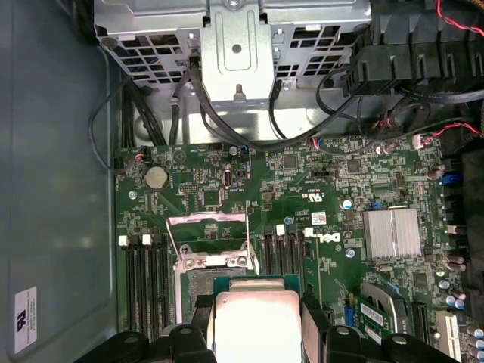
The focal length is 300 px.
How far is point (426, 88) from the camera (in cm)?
21.9
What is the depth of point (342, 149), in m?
0.28
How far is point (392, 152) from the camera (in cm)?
27.7
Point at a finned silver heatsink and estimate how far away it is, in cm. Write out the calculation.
Position in the image: (392, 236)
Edges: (365, 235), (418, 231)
Span in the image = √((418 - 365)² + (235 - 231)²) = 53 px
Real span ≈ 4.5 cm
Depth = focal length · real span / span in the image = 300 · 4.5 / 53 = 25.5 cm
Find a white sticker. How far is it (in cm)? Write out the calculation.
Position in the image: (26, 299)
Edges: (25, 290), (25, 346)
Span in the image = 346 - 290 = 56 px
Real span ≈ 2.9 cm
Depth = focal length · real span / span in the image = 300 · 2.9 / 56 = 15.5 cm
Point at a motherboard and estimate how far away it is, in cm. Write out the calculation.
Position in the image: (353, 223)
Edges: (117, 252), (452, 250)
Span in the image = √((452 - 117)² + (252 - 250)²) = 335 px
Real span ≈ 30.3 cm
Depth = focal length · real span / span in the image = 300 · 30.3 / 335 = 27.1 cm
